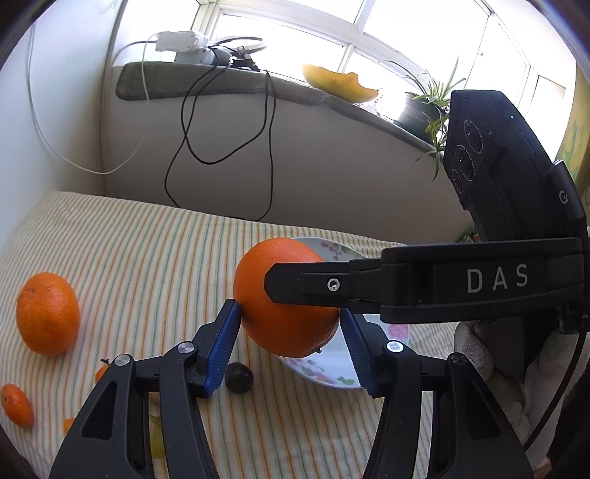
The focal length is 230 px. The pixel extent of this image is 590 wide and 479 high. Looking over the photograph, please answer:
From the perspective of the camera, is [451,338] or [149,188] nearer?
[451,338]

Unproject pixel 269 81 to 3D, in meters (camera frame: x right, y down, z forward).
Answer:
(-0.038, -0.298, 0.332)

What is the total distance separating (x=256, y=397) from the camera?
15.0 centimetres

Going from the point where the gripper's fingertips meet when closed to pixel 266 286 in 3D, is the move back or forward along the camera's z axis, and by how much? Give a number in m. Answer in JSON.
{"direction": "back", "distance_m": 0.032}

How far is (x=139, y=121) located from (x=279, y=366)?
1.570ft

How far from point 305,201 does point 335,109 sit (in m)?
0.223

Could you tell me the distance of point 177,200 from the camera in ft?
1.522

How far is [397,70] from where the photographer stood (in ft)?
2.831

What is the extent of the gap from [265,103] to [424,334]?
1.469ft

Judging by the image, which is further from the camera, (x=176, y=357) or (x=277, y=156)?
(x=277, y=156)

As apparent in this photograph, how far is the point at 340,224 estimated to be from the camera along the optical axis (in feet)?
1.932

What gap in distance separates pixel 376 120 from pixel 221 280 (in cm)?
43.4

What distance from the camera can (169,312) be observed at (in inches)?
7.00

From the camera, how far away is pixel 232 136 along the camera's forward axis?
1.283 ft

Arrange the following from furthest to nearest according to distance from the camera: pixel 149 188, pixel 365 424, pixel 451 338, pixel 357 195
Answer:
pixel 357 195 > pixel 149 188 > pixel 451 338 > pixel 365 424

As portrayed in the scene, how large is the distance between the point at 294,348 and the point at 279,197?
43.3 cm

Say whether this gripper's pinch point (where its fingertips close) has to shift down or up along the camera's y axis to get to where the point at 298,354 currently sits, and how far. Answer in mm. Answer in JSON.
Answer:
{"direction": "down", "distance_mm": 25}

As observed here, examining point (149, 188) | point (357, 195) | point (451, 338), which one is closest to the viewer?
point (451, 338)

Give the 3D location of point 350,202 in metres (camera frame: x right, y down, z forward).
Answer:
(0.149, -0.105, 0.543)

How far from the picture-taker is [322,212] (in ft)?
1.814

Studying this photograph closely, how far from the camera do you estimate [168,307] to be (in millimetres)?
181

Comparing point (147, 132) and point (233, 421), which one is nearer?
point (233, 421)

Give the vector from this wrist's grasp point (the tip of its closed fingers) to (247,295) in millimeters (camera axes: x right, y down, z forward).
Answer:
(-21, -9, -20)

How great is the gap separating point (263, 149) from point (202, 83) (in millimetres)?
183

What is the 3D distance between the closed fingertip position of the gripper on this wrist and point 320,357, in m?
0.088

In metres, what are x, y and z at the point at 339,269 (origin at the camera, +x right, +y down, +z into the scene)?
(0.017, 0.008, 0.076)

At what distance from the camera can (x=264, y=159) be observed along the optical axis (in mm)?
439
